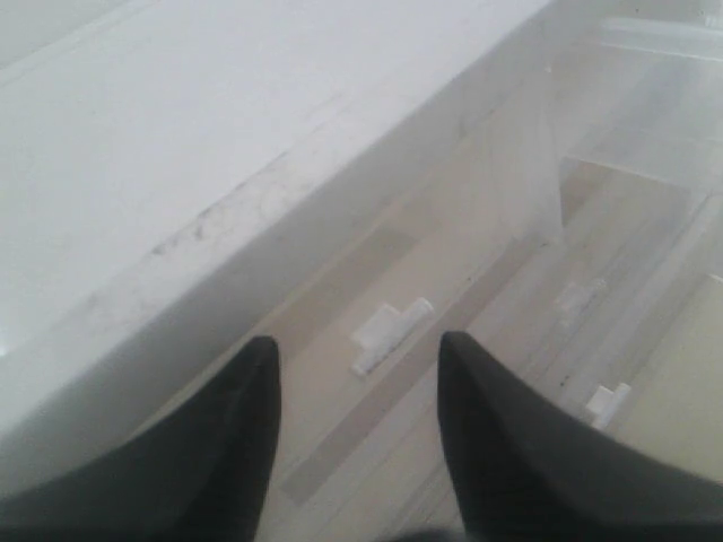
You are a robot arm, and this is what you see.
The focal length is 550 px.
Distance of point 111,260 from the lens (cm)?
14
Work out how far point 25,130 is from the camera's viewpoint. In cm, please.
22
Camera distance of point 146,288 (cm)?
10
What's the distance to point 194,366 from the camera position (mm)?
107
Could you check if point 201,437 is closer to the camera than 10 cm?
Yes.
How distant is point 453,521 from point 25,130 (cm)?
24
